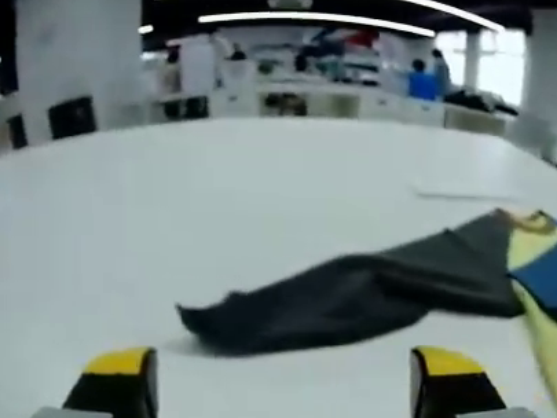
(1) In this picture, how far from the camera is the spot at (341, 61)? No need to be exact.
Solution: About 5.06 meters from the camera.
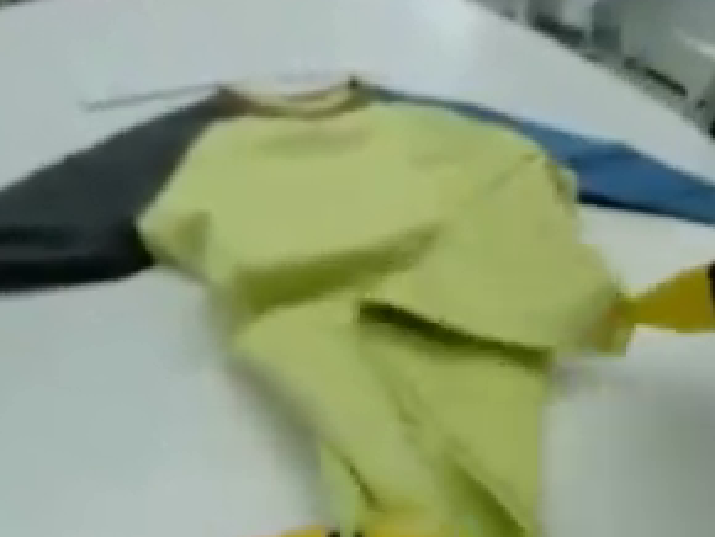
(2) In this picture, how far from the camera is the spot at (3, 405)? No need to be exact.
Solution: About 0.18 meters from the camera.
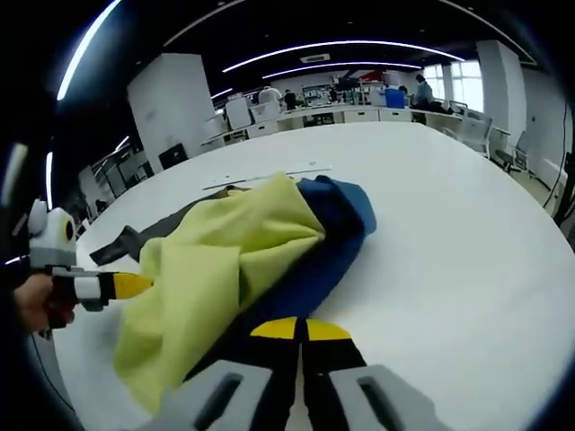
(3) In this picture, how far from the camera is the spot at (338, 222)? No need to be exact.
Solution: About 0.16 meters from the camera.
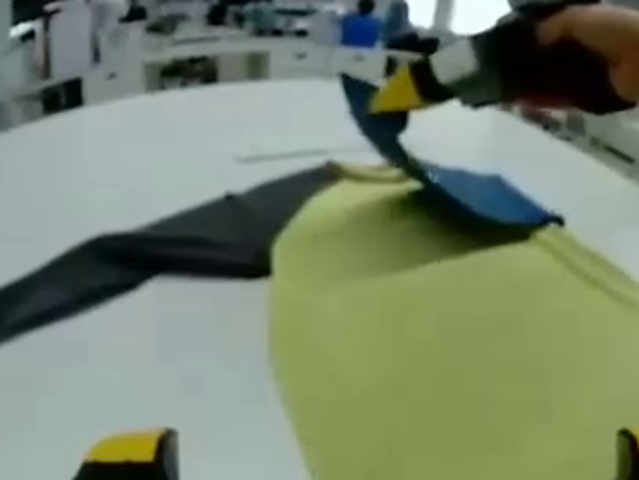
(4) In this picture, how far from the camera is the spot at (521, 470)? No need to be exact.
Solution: About 0.15 meters from the camera.
